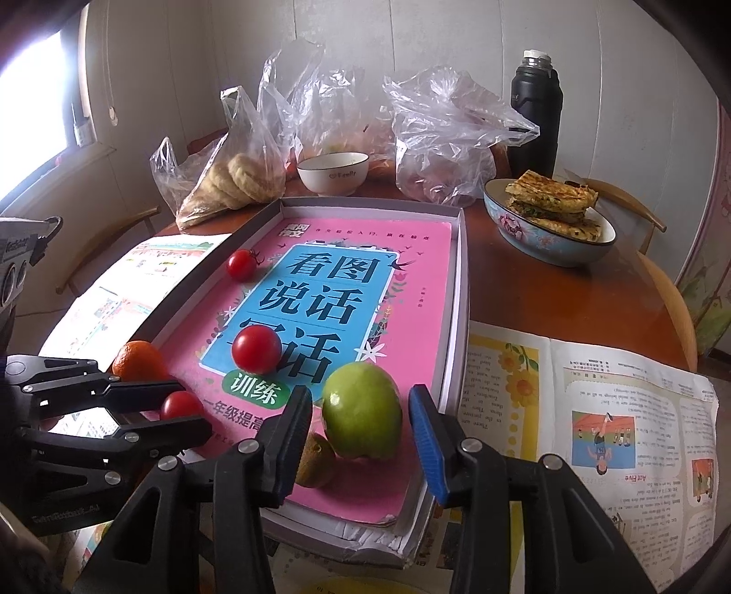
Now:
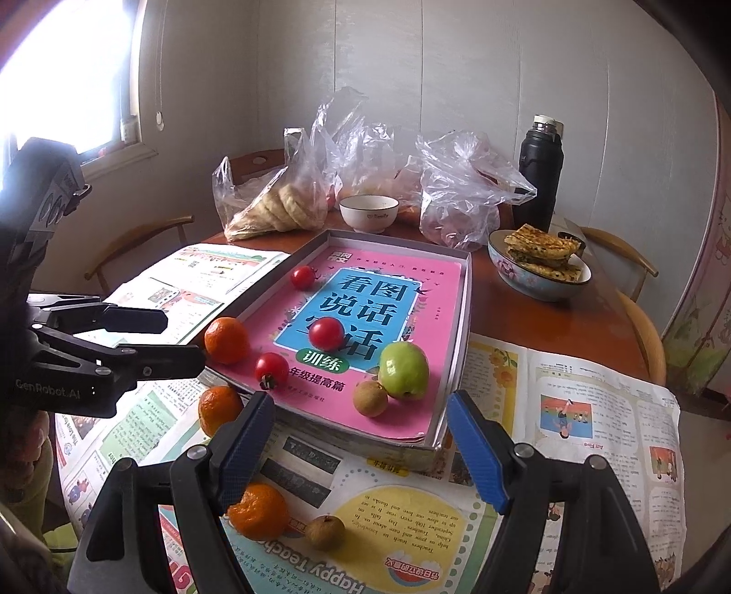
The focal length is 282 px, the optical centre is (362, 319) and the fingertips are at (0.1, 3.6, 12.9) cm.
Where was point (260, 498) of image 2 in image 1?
out of view
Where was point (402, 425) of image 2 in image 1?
[365, 498]
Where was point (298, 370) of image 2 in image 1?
[223, 406]
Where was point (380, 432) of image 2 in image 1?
[332, 511]
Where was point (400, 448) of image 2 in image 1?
[350, 551]
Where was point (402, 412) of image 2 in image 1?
[365, 475]
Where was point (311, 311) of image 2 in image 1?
[248, 311]
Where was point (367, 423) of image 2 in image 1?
[312, 497]
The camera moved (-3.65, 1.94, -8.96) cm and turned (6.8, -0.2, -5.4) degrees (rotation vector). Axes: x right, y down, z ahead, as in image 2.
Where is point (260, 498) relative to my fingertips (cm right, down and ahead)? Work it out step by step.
In image 1: out of view, so can't triangulate
Depth: about 13.1 cm
Right of the camera: about -5.9 cm
Down from the camera: about 10.3 cm
From the fingertips = (right, down, depth) - fingertips = (-5.9, 10.3, 13.1) - (0.1, 3.6, 12.9) = (-6.0, 6.7, 0.2) cm
Between the fingers? no
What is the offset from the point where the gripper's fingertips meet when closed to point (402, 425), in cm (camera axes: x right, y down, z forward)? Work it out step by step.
In image 1: (365, 498)
Lens distortion: too large to triangulate
Depth: about 19.3 cm
Right of the camera: about 2.9 cm
Down from the camera: about 7.7 cm
From the fingertips = (right, down, depth) - fingertips = (2.9, 7.7, 19.3) - (0.1, 3.6, 12.9) = (2.8, 4.1, 6.4) cm
Between the fingers? no
